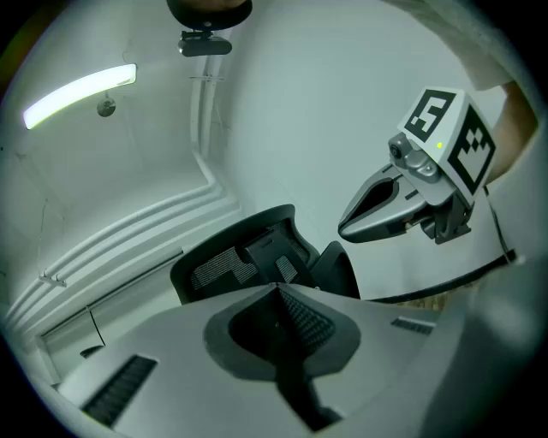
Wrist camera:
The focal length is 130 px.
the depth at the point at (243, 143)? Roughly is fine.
139 cm
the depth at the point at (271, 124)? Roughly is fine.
105 cm
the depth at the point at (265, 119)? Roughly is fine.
106 cm
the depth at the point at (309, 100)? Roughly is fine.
73 cm
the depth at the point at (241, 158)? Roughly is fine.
152 cm
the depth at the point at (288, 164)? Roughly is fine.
113 cm
